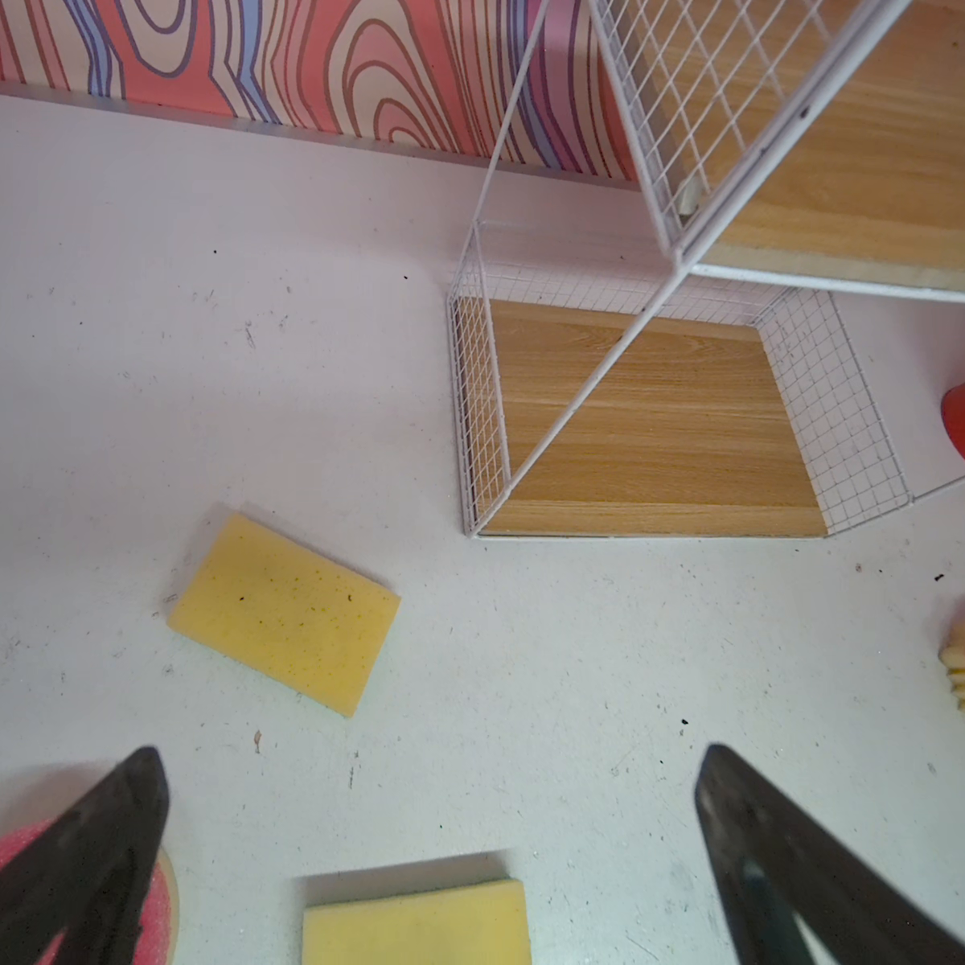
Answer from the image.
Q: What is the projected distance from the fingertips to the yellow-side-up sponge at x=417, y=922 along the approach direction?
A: Around 3.2 inches to go.
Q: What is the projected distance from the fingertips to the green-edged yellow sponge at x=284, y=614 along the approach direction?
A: Around 7.1 inches to go.
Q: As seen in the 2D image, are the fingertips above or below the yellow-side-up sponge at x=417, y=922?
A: In the 2D image, the fingertips are above the yellow-side-up sponge at x=417, y=922.
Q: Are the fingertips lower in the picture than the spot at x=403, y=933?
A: No.
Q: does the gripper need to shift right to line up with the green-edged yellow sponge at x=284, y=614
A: No
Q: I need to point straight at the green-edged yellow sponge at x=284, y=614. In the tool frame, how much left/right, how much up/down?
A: Go 3.2 inches left and 4.7 inches down.
